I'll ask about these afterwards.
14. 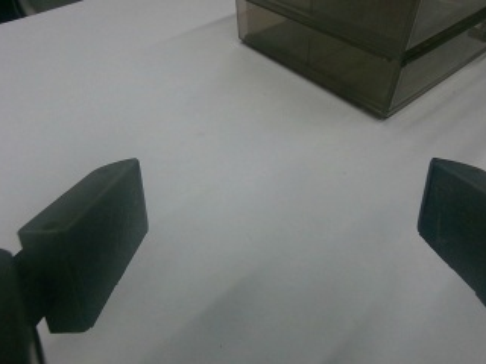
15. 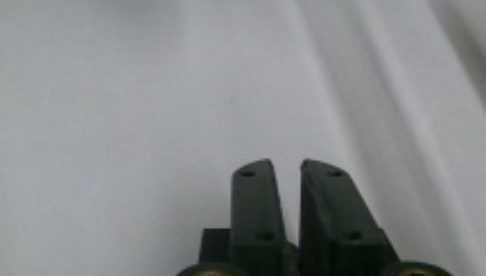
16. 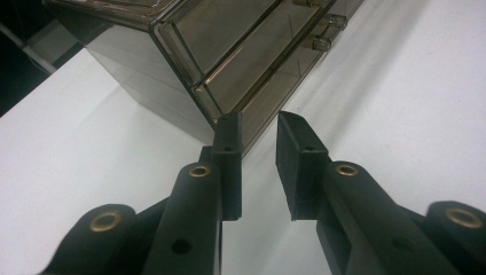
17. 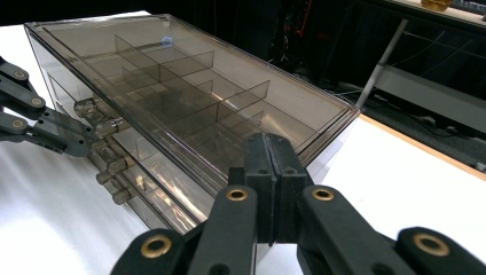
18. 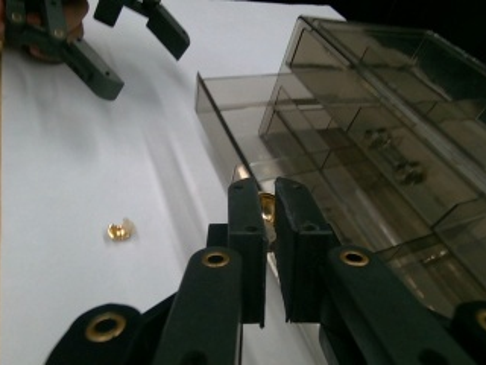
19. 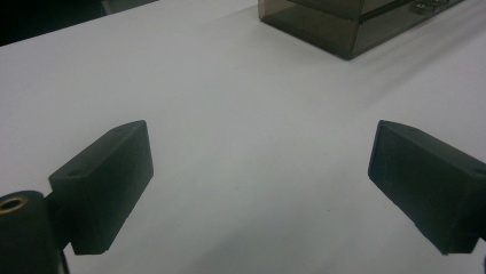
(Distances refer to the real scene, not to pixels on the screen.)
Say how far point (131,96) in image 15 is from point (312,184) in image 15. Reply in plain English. They're about 6.2 centimetres apart.
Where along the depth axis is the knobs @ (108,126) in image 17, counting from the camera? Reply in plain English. Somewhere near 14.4 centimetres.
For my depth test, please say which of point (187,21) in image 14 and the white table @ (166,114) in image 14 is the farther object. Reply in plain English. The farther one is point (187,21) in image 14.
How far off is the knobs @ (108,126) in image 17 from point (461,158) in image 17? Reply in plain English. Roughly 202.3 centimetres in a straight line.
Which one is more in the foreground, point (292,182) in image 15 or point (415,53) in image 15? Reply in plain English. Point (292,182) in image 15 sits closer.
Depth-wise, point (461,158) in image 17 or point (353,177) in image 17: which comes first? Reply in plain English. Point (353,177) in image 17.
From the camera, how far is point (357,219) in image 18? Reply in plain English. Estimated at 19.8 centimetres.
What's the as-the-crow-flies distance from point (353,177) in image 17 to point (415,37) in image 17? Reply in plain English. roughly 159.7 centimetres
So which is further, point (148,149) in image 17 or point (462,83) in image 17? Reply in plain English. I'd go with point (462,83) in image 17.
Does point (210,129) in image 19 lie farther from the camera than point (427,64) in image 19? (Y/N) N.
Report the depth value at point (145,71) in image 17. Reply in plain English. Roughly 22.0 centimetres from the viewpoint.
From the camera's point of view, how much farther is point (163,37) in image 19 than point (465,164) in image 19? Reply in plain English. It's 23.0 centimetres deeper.
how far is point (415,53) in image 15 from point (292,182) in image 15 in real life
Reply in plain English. About 7.3 centimetres, straight-line.
